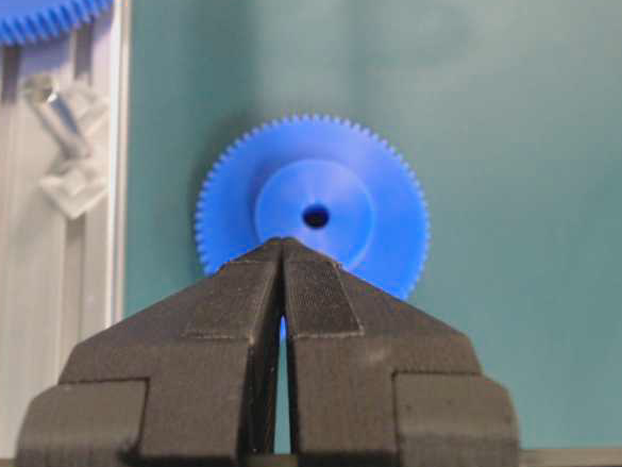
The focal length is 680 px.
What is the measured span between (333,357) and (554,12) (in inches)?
12.98

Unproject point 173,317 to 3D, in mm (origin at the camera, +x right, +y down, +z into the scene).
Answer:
(-22, 13, 107)

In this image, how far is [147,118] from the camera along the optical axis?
13.05 inches

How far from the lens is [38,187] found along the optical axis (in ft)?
0.971

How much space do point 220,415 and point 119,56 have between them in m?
0.269

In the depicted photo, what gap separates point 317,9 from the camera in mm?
354

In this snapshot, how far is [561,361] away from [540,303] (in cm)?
2.8

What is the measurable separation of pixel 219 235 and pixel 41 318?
0.271ft

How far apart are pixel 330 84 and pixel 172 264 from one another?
4.74 inches

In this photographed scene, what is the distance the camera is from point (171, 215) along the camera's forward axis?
1.049ft

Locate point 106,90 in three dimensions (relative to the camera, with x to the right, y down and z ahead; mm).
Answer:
(-93, -65, 307)

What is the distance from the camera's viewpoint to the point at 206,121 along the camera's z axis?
0.333m

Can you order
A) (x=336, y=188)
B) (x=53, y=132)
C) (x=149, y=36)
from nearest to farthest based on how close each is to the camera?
(x=53, y=132) → (x=336, y=188) → (x=149, y=36)

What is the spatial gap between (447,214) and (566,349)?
0.084m

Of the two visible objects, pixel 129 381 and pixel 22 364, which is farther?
pixel 22 364

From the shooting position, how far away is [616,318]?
32.4cm

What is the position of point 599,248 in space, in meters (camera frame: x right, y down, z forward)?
(0.141, 0.007, 0.332)

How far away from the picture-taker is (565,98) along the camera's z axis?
35.1cm

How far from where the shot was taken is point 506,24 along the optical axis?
0.360 m

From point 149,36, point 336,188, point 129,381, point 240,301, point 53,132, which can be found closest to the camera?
point 129,381

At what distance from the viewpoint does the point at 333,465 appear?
0.076 metres

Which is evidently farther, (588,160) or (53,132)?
(588,160)
